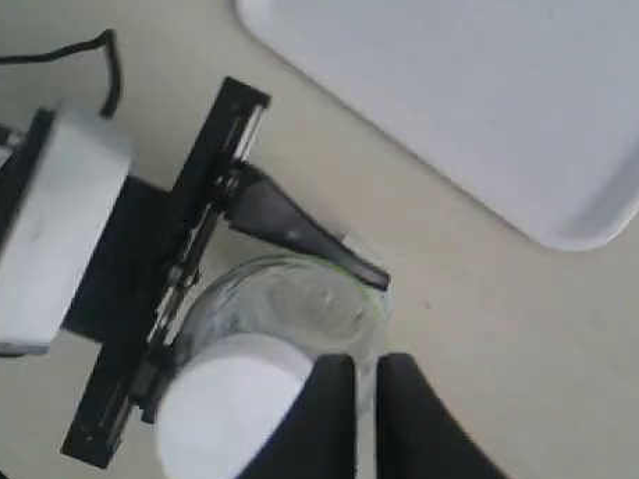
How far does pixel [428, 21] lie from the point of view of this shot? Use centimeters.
roughly 38.7 centimetres

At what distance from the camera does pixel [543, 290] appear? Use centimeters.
roughly 36.3 centimetres

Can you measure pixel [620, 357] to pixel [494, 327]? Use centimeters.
roughly 6.5 centimetres

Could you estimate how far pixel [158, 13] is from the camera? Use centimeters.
roughly 43.3 centimetres

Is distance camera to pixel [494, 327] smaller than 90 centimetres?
yes

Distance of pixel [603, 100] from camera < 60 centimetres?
yes

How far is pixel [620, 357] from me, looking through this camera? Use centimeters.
roughly 35.2 centimetres

